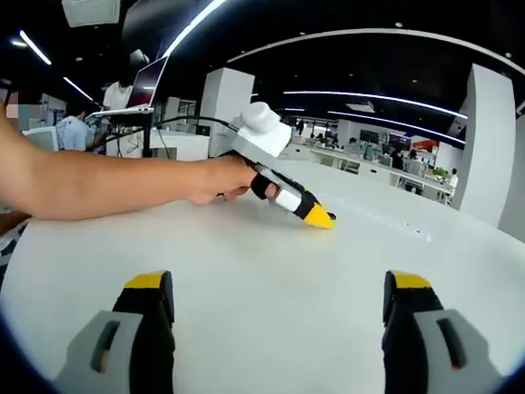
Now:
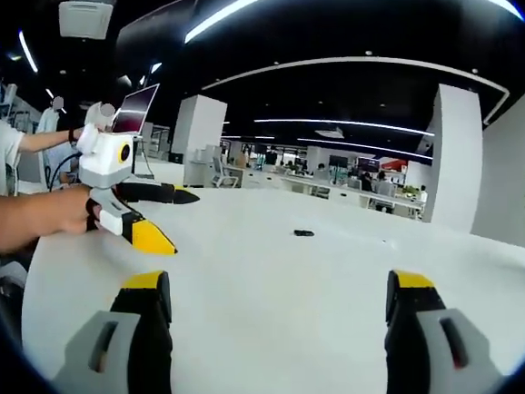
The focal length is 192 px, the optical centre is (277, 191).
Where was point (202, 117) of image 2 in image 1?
[228, 90]
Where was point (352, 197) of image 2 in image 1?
[382, 174]
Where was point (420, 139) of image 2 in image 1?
[452, 120]
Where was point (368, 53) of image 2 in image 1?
[398, 25]
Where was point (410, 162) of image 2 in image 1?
[441, 144]
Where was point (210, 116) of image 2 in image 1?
[237, 89]
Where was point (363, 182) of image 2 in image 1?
[394, 159]
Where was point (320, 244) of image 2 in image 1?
[342, 228]
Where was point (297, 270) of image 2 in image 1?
[303, 273]
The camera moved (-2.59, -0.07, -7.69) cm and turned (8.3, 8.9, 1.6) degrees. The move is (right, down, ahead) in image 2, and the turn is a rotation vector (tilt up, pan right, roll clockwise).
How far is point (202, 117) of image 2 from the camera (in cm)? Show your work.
Same point in image 1: (228, 90)
Lens distortion: too large to triangulate
Estimated depth ≈ 439.7 cm
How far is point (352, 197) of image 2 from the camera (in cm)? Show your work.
Same point in image 1: (382, 174)
Lens distortion: too large to triangulate
Estimated depth ≈ 219.2 cm
